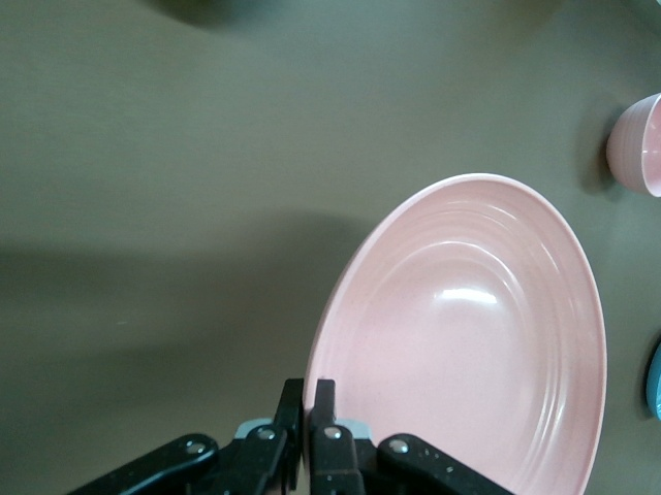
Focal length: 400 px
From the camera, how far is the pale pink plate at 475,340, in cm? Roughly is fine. 20 cm
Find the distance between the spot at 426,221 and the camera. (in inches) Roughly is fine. 7 in
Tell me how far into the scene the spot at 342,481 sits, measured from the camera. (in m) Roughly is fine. 0.09 m
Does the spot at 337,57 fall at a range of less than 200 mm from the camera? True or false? false
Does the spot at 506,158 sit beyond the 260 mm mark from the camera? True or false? true
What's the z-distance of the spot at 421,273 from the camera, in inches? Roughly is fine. 7 in
